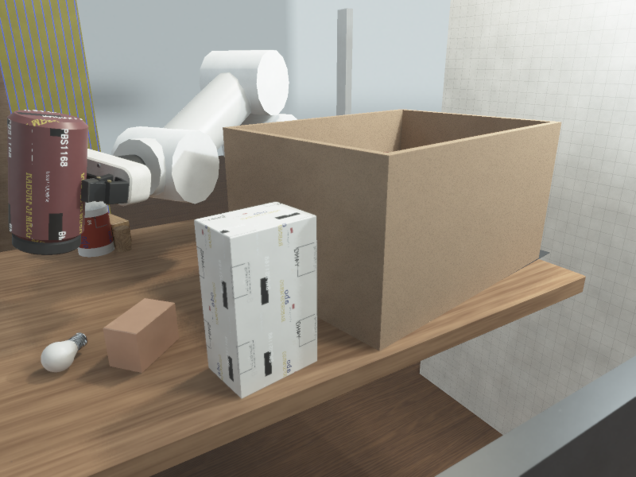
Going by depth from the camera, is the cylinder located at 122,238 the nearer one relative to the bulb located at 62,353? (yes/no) no
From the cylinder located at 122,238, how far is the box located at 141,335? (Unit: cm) 37.0
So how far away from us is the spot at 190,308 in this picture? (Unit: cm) 62.8
